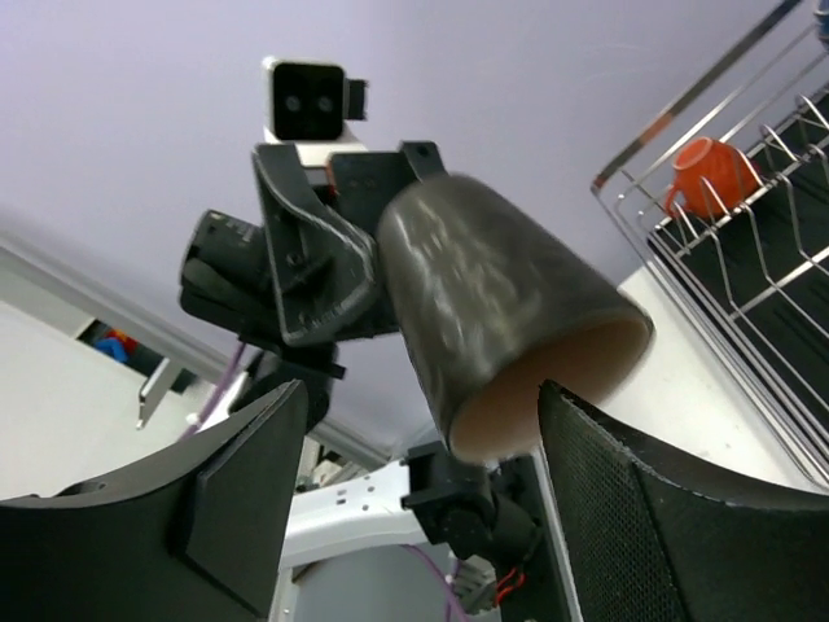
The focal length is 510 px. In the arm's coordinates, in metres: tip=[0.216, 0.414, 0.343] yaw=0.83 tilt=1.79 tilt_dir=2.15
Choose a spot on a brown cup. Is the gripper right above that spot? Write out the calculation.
Brown cup: at (501, 311)
Spot straight below the gripper: (493, 431)
Offset right in the picture ≈ 0.035 m
Offset up in the picture ≈ -0.007 m (measured in the arm's xy plane; from this camera angle, the point appears above the landing spot)
Picture right, in the arm's axes = (cos(yaw), sin(yaw)) = (cos(0.83), sin(0.83)) = (0.675, 0.738)
Picture up, in the arm's axes = (-sin(yaw), cos(yaw)) = (-0.738, 0.675)
Move = offset right * picture right + offset up * picture up = 0.035 * (0.675, 0.738) + (-0.007) * (-0.738, 0.675) = (0.029, 0.021) m
Goal = tip + move = (0.216, 0.414) + (0.029, 0.021) = (0.245, 0.435) m
Length of the move = sqrt(0.029^2 + 0.021^2) = 0.036 m
Lined up (within 0.02 m)? 0.036 >= 0.02, so no
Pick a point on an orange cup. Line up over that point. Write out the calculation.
Orange cup: at (706, 158)
Spot straight below the gripper: (493, 431)
Offset right in the picture ≈ 0.154 m
Offset up in the picture ≈ 0.344 m
Picture right, in the arm's axes = (cos(yaw), sin(yaw)) = (cos(0.83), sin(0.83)) = (0.675, 0.738)
Picture up, in the arm's axes = (-sin(yaw), cos(yaw)) = (-0.738, 0.675)
Move = offset right * picture right + offset up * picture up = 0.154 * (0.675, 0.738) + 0.344 * (-0.738, 0.675) = (-0.150, 0.346) m
Goal = tip + move = (0.216, 0.414) + (-0.150, 0.346) = (0.066, 0.760) m
Length of the move = sqrt((-0.150)^2 + 0.346^2) = 0.377 m
Lined up already (within 0.02 m)? 0.377 >= 0.02, so no
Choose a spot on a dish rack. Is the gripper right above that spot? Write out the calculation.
Dish rack: at (744, 272)
Spot straight below the gripper: (493, 431)
Offset right in the picture ≈ 0.108 m
Offset up in the picture ≈ 0.258 m
Picture right, in the arm's axes = (cos(yaw), sin(yaw)) = (cos(0.83), sin(0.83)) = (0.675, 0.738)
Picture up, in the arm's axes = (-sin(yaw), cos(yaw)) = (-0.738, 0.675)
Move = offset right * picture right + offset up * picture up = 0.108 * (0.675, 0.738) + 0.258 * (-0.738, 0.675) = (-0.118, 0.254) m
Goal = tip + move = (0.216, 0.414) + (-0.118, 0.254) = (0.098, 0.668) m
Length of the move = sqrt((-0.118)^2 + 0.254^2) = 0.280 m
Lined up (within 0.02 m)? 0.280 >= 0.02, so no
